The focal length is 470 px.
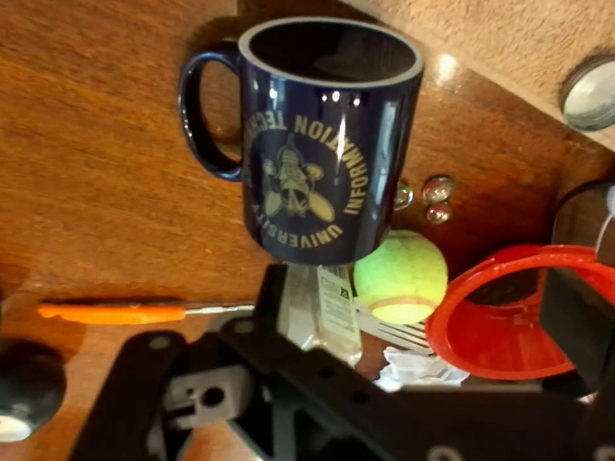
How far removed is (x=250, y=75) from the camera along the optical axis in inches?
7.37

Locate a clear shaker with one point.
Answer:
(327, 314)

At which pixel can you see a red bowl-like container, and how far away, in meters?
[506, 349], 0.387 meters

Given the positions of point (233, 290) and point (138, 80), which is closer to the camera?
point (138, 80)

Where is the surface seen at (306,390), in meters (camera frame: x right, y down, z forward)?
(0.000, 0.029, 0.086)

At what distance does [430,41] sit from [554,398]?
20.0cm

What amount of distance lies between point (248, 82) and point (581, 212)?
26.7 cm

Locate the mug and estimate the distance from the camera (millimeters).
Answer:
[327,161], 195 millimeters

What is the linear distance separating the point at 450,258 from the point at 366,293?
0.300ft

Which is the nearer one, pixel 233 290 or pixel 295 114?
pixel 295 114

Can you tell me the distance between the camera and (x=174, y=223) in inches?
12.38

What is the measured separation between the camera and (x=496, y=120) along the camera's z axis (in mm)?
279

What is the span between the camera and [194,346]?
11.6 centimetres

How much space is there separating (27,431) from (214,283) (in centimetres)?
18.3

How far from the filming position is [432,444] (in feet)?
0.230

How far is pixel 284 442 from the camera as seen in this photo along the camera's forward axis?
9.9 centimetres

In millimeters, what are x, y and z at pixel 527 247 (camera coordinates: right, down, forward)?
(147, 11, 309)

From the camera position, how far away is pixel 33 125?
262 mm

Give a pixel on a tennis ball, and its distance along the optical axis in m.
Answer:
(401, 275), 0.289 m

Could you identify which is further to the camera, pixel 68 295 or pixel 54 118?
pixel 68 295

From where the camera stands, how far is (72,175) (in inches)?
11.22
